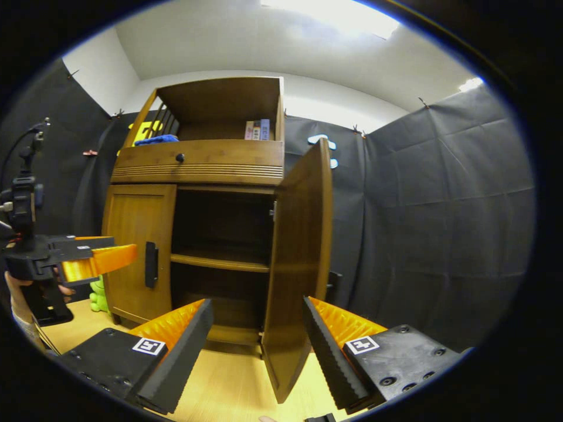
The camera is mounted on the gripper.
The spot at 227,135 — depth (cm)?
89.3
Report the depth value at the spot at 163,229. Use cm.
42.9
The spot at 312,78 — depth (cm)?
163.6
Estimate the camera's range to the spot at 211,263. Use cm.
42.9
